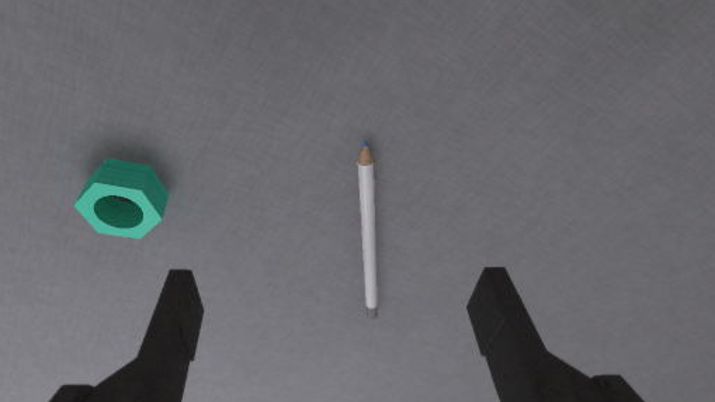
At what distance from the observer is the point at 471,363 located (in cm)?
36.4

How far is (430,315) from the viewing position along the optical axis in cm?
30.5

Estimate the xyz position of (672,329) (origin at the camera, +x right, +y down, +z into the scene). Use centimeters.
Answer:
(24.7, 10.2, 35.8)

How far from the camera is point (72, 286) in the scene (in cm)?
23.9

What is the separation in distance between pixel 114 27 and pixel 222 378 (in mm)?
284

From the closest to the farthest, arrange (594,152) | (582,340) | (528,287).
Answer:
(594,152) < (528,287) < (582,340)

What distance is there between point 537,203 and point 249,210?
0.153 m

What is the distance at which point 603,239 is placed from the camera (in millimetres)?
266

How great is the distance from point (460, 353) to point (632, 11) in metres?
0.266

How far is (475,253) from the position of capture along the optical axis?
26.1cm

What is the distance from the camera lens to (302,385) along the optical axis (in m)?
0.362

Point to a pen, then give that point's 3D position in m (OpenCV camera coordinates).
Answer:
(368, 228), at (0.005, 0.014, 0.224)

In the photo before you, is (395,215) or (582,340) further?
(582,340)

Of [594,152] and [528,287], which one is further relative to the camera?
[528,287]

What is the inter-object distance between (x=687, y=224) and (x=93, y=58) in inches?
12.56

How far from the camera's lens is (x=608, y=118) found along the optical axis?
0.666 ft

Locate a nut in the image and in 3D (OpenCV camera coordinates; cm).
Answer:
[117,210], at (-11.5, 0.5, 19.5)

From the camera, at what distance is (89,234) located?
0.212 metres

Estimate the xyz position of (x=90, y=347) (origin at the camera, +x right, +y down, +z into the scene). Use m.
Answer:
(-0.189, 0.104, 0.286)
